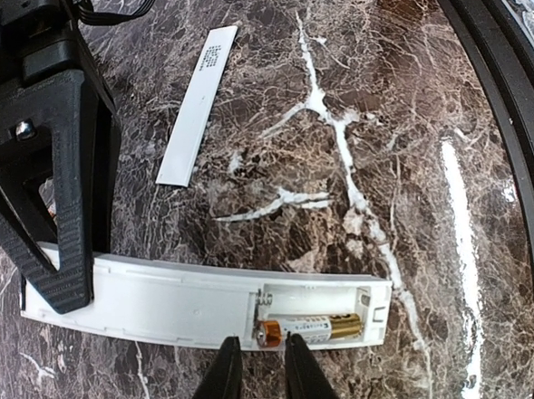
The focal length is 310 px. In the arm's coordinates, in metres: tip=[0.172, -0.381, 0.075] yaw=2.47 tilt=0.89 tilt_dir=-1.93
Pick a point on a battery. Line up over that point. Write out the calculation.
Battery: pixel (315, 328)
Going straight down, the gripper lands at: (307, 333)
Gap right in the picture ≈ 0.013 m
Gap up in the picture ≈ 0.005 m
Picture right, in the arm's axes = (cos(yaw), sin(yaw)) = (cos(2.47), sin(2.47)) = (-0.783, 0.622)
Picture up, in the arm's axes = (-sin(yaw), cos(yaw)) = (-0.622, -0.783)
Move = gap right · picture right + gap up · picture up = 0.013 · (-0.783, 0.622) + 0.005 · (-0.622, -0.783) = (-0.013, 0.004) m
Target = tip + move = (0.172, -0.381) + (-0.013, 0.004) = (0.159, -0.377) m
Distance to move = √((-0.013)² + 0.004²) = 0.014 m
Lined up to begin with (within 0.02 m)? 0.014 < 0.02, so yes
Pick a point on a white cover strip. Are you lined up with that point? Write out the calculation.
White cover strip: pixel (179, 156)
Going straight down, the gripper lands at: (307, 333)
Gap right in the picture ≈ -0.083 m
Gap up in the picture ≈ 0.118 m
Picture right, in the arm's axes = (cos(yaw), sin(yaw)) = (cos(2.47), sin(2.47)) = (-0.783, 0.622)
Picture up, in the arm's axes = (-sin(yaw), cos(yaw)) = (-0.622, -0.783)
Move = gap right · picture right + gap up · picture up = -0.083 · (-0.783, 0.622) + 0.118 · (-0.622, -0.783) = (-0.008, -0.144) m
Target = tip + move = (0.172, -0.381) + (-0.008, -0.144) = (0.164, -0.525) m
Distance to move = √((-0.008)² + (-0.144)²) = 0.144 m
Lined up (within 0.02 m)? 0.144 ≥ 0.02, so no
